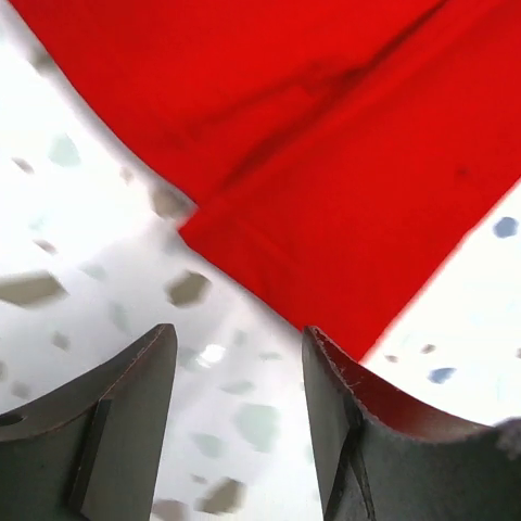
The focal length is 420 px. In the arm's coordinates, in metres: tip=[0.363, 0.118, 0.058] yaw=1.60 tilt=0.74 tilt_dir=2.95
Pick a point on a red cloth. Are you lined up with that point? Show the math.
Red cloth: pixel (342, 136)
Going straight down, the gripper lands at: (221, 304)
Gap right in the image ≈ 0.056 m
Gap up in the image ≈ 0.077 m
Image right, in the arm's axes = (cos(yaw), sin(yaw)) = (cos(1.60), sin(1.60)) = (-0.029, 1.000)
Image up, in the arm's axes = (-sin(yaw), cos(yaw)) = (-1.000, -0.029)
Move = gap right · image right + gap up · image up = 0.056 · (-0.029, 1.000) + 0.077 · (-1.000, -0.029) = (-0.079, 0.054) m
Target = tip + move = (0.363, 0.118) + (-0.079, 0.054) = (0.284, 0.172) m
Distance to move = √((-0.079)² + 0.054²) = 0.096 m
Lined up (within 0.02 m)? 0.096 ≥ 0.02, so no
